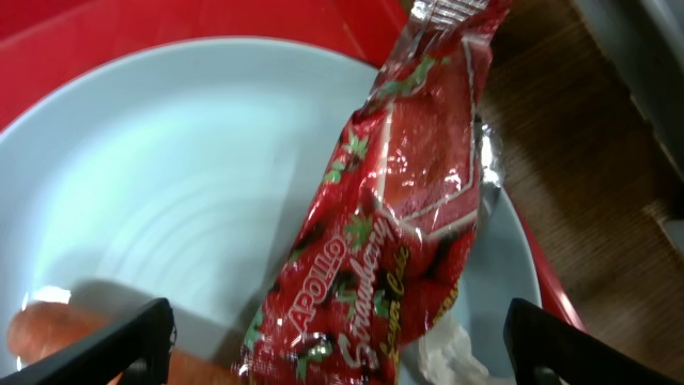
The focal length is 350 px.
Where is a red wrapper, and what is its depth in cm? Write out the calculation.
Position in the image: (364, 290)
Opposite edges: (327, 167), (473, 236)
Span in pixels = √((473 - 327)² + (236 - 167)²) = 161 px
True span ≈ 4.3 cm
Depth = focal length · true span / span in pixels = 350 · 4.3 / 161 = 9.3 cm
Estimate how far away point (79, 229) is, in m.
0.11
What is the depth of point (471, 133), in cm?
8.8
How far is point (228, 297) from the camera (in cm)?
11.9
